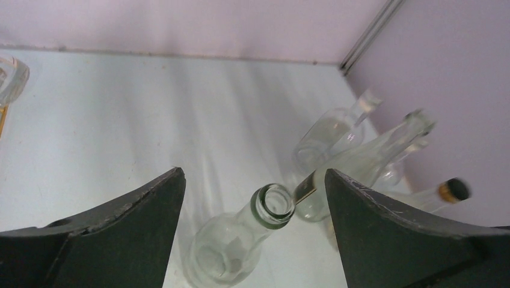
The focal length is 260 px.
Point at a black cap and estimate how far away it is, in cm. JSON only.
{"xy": [459, 189], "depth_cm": 32.3}
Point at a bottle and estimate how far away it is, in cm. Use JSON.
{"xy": [362, 161], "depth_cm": 38.1}
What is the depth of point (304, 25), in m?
0.70
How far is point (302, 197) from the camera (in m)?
0.47
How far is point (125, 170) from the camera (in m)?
0.45
